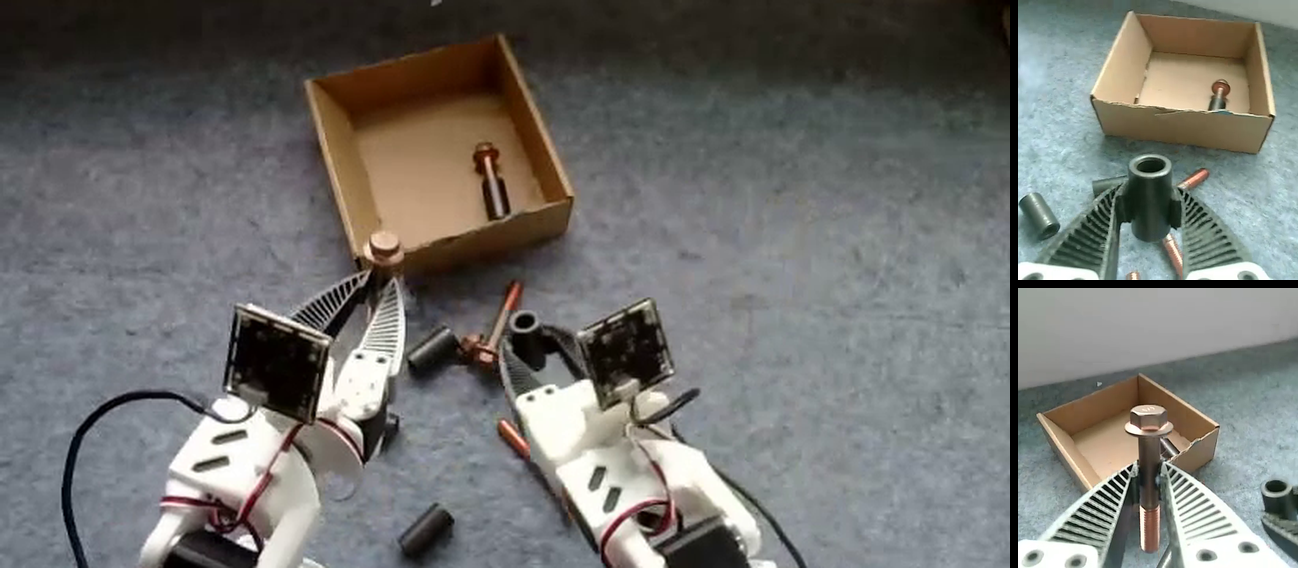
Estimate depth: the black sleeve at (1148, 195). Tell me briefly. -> 10.3 centimeters.
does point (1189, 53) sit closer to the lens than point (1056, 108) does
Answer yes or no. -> No.
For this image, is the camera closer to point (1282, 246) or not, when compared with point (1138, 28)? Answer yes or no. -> Yes.
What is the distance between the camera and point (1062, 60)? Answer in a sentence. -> The camera is 35.3 centimeters from point (1062, 60).
